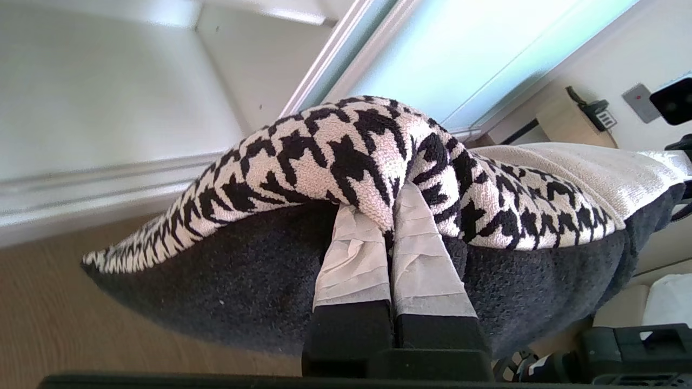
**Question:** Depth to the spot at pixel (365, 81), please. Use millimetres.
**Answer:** 825 millimetres

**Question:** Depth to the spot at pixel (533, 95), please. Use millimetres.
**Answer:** 1769 millimetres

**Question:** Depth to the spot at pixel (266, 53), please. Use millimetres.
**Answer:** 883 millimetres

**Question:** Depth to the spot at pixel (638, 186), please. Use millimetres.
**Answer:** 239 millimetres

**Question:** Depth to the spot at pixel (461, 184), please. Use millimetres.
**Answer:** 155 millimetres

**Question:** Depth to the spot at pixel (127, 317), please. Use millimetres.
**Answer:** 734 millimetres

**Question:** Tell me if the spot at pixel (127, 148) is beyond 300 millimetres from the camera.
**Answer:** yes

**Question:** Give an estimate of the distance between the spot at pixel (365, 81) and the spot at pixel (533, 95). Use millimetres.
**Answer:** 1327 millimetres

